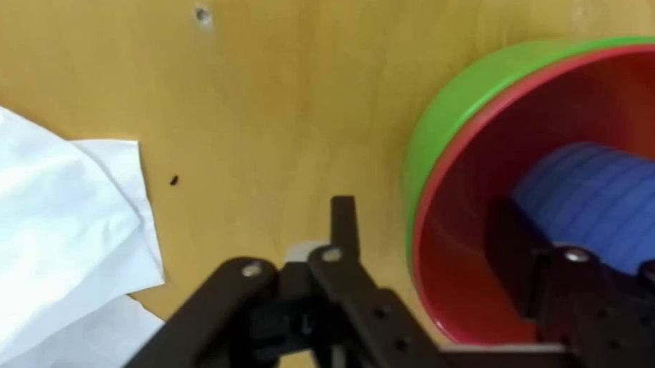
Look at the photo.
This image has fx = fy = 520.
[INFO] the spot at pixel (x=280, y=291) depth estimate: 11.8 centimetres
[INFO] closest to lens, the red bowl seen at (x=477, y=299) or the spot at pixel (x=5, y=76): The spot at pixel (x=5, y=76)
[INFO] the spot at pixel (x=172, y=197) camera depth: 20.0 centimetres
[INFO] depth to the spot at pixel (x=152, y=92): 17.9 centimetres
[INFO] sensor-to-spot at pixel (x=254, y=92) distance: 18.4 centimetres
[INFO] estimated depth of the spot at pixel (x=1, y=266): 16.6 centimetres
